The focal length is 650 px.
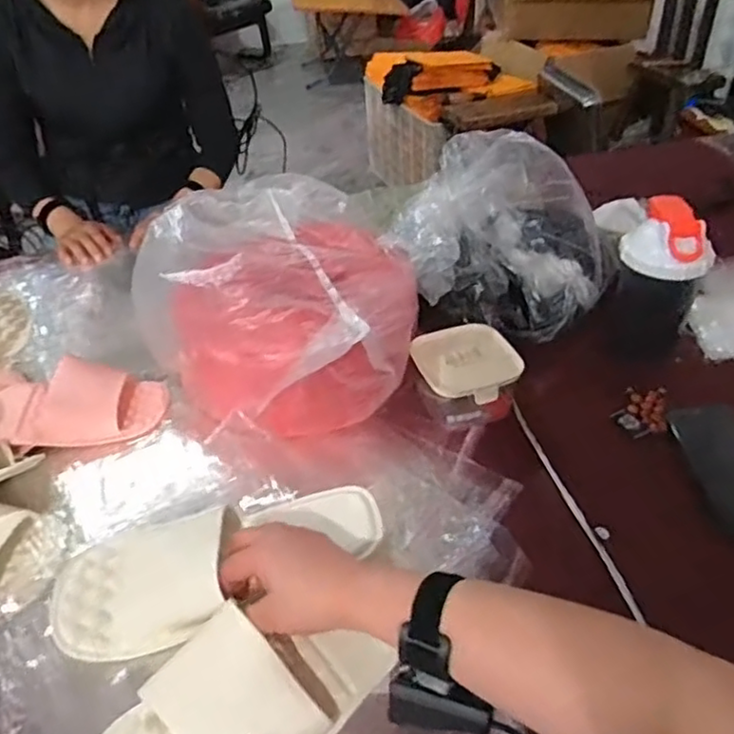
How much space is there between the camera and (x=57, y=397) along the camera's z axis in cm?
75.3

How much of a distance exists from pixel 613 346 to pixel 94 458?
2.131 feet

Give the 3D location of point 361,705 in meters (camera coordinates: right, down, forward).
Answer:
(-0.004, 0.252, 0.509)

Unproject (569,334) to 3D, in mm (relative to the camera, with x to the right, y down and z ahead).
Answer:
(270, -44, 863)

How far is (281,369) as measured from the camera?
2.187 feet

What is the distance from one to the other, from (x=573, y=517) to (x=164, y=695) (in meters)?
0.384

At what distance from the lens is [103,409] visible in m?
0.742

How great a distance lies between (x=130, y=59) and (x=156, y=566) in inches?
41.07

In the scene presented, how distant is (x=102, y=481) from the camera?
2.216ft

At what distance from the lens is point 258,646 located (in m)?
0.497

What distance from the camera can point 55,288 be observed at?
99.0 cm

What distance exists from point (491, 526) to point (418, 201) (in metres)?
0.455

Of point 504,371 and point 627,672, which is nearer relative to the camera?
point 627,672

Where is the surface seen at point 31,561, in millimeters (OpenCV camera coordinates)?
(-305, 176, 614)

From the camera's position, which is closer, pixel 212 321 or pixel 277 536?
pixel 277 536

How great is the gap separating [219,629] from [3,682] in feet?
0.627

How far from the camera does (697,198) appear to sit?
1468 millimetres

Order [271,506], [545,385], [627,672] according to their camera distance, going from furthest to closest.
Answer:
[545,385], [271,506], [627,672]

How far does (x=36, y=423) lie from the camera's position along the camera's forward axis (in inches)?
28.86

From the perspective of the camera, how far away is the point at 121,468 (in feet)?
2.250

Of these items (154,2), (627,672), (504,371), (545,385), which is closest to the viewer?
(627,672)

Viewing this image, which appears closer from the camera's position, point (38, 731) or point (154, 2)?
point (38, 731)

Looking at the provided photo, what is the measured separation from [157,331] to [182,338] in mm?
61
